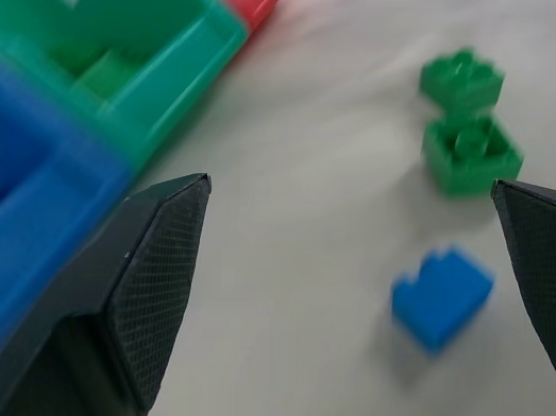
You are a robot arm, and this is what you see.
Operator: Could you tell me the width of the blue block?
Robot: 22 mm
Operator: How long is the blue block, measured along its longest visible side?
Robot: 34 mm
Operator: What's the depth to the blue block?
Robot: 142 mm
